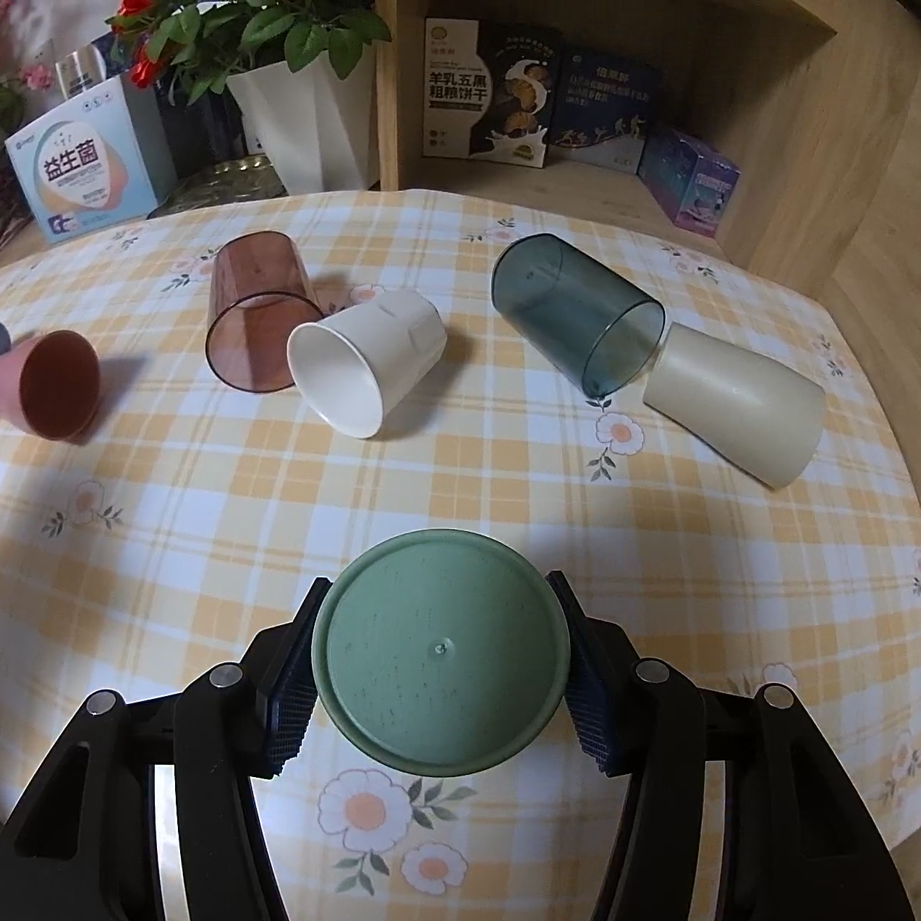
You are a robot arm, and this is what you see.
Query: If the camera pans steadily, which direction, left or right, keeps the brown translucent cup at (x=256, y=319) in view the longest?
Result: left
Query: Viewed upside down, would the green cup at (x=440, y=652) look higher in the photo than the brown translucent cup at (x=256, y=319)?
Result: yes
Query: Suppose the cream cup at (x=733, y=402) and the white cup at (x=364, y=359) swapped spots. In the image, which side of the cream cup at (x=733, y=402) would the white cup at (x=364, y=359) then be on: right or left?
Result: right
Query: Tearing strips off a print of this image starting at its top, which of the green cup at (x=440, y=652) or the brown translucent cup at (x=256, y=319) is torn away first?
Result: the brown translucent cup
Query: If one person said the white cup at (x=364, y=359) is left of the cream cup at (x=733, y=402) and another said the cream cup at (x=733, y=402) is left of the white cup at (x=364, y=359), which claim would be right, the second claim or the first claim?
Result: the first claim
